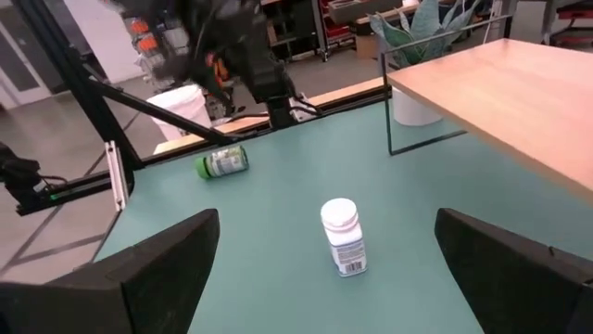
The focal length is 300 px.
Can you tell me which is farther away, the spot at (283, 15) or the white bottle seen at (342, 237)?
spot at (283, 15)
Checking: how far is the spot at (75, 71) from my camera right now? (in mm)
558
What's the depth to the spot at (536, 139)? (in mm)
242
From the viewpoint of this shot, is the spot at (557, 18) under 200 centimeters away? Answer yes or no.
no
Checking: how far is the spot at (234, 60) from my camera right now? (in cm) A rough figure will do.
47
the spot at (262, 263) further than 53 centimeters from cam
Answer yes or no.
no
